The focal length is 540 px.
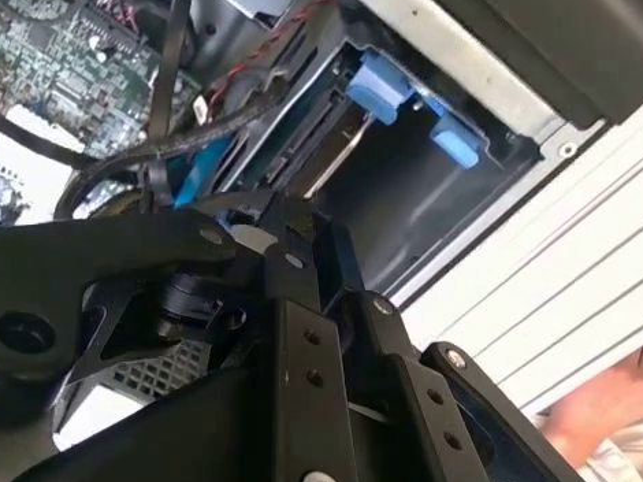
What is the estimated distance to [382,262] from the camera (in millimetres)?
223

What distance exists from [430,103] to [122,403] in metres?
0.174

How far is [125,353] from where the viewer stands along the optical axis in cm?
9.9

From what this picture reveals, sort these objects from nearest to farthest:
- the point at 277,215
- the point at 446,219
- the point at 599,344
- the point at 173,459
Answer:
the point at 173,459
the point at 277,215
the point at 446,219
the point at 599,344

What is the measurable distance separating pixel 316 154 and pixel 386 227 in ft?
0.226

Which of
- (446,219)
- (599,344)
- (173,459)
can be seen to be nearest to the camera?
(173,459)

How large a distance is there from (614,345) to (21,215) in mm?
453

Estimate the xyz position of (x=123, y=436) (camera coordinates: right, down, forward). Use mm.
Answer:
(-25, 24, 65)

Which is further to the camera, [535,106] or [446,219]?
[446,219]

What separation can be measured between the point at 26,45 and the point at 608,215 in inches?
14.71

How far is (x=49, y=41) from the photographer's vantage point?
0.283m

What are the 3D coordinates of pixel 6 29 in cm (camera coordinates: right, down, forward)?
(-16.7, -11.2, 27.8)

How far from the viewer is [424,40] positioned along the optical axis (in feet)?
0.476

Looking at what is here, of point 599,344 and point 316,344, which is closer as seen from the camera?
point 316,344

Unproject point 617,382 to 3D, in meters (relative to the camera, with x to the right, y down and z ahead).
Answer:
(0.318, 0.153, 0.592)

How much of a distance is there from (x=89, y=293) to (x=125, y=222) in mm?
19

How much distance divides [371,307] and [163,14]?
217 millimetres

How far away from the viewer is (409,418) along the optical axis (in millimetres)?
87

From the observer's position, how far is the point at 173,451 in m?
0.067

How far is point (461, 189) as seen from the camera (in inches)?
7.96

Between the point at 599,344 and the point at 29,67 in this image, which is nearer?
the point at 29,67

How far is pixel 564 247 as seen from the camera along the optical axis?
1.272 ft

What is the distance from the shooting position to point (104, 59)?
0.924ft
